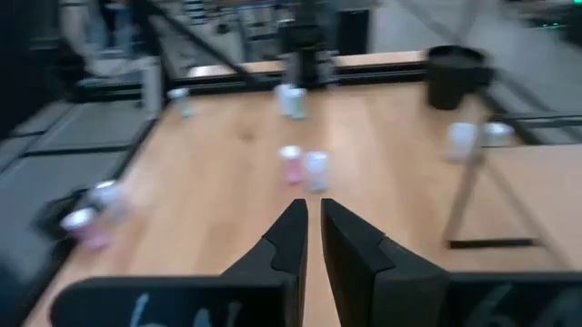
* **TCP-closest the pink bottle at (289, 151) or the white cap at (79, 218):** the pink bottle
